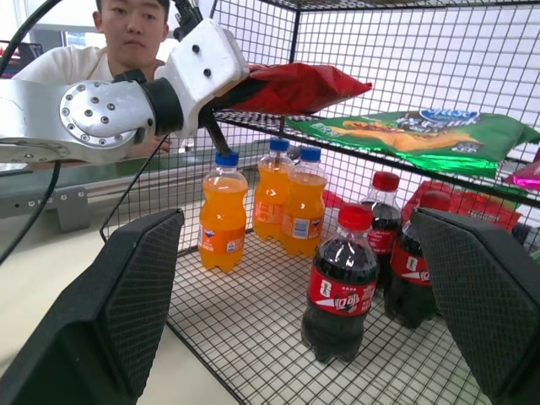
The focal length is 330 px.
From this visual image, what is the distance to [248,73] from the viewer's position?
242 mm

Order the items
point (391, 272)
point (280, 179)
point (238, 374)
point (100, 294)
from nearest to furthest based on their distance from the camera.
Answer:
point (100, 294)
point (238, 374)
point (391, 272)
point (280, 179)

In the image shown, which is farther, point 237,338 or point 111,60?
point 111,60

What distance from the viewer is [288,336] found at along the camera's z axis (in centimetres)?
35.4

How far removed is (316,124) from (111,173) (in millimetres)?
405

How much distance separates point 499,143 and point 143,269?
0.889ft

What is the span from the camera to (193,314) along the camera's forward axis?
36.9 centimetres

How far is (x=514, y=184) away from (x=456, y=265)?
0.16m

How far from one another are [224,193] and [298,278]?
15.3 centimetres

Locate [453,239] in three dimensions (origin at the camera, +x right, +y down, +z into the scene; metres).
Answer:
(0.046, 0.009, 0.081)

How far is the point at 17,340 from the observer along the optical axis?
30.9cm

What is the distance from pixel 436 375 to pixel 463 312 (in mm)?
314

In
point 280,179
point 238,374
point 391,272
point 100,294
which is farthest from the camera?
point 280,179

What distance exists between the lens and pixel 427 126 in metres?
0.32

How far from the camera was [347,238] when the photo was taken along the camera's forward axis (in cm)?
31.9

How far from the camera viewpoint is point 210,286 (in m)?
0.42

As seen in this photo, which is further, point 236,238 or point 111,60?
point 111,60

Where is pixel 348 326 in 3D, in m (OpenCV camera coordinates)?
(0.083, 0.126, 0.333)

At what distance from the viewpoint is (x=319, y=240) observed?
0.54m

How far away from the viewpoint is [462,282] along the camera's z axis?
0.251 feet

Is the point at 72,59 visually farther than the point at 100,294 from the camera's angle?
Yes

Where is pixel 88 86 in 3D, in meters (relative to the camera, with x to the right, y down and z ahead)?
(-0.128, -0.083, 0.239)

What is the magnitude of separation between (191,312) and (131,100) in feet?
0.77
